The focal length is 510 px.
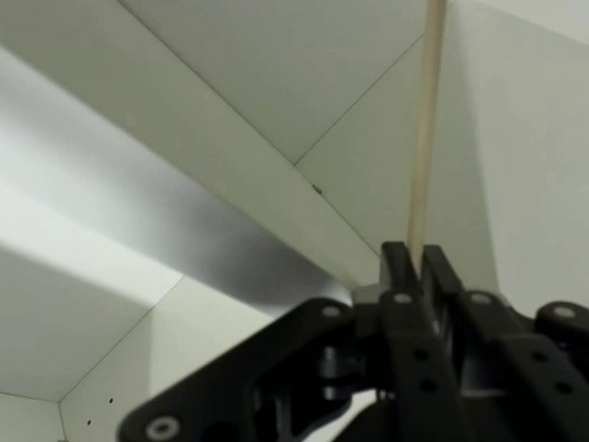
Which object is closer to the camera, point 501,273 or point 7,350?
point 501,273

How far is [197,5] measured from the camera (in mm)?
375

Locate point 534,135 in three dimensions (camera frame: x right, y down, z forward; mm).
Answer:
(183, -65, 378)

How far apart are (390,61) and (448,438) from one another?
1.514 ft

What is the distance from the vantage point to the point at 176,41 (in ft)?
1.257

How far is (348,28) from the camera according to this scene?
446 millimetres

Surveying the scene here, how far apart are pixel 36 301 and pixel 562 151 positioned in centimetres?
45.0

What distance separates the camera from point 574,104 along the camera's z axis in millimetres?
370

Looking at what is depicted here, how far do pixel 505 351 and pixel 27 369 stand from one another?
51.2 centimetres

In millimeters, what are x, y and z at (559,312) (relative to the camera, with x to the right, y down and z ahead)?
(62, 22, 116)

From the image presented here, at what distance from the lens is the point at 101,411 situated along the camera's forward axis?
50.6cm

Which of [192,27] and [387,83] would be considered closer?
[192,27]

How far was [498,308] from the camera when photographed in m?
0.121

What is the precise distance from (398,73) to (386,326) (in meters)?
0.417

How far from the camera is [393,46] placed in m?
0.480

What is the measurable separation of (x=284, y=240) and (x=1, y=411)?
0.485m

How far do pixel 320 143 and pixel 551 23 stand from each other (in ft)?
0.732

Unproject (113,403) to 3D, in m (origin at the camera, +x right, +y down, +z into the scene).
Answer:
(-0.176, 0.178, 0.502)

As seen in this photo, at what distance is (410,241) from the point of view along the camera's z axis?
0.161 meters

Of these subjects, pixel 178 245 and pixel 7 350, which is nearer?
pixel 178 245

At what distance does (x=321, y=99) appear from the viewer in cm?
47.6

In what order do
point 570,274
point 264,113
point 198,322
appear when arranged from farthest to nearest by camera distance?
1. point 198,322
2. point 264,113
3. point 570,274

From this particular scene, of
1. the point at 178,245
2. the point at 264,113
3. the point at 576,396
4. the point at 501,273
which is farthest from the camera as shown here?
the point at 264,113
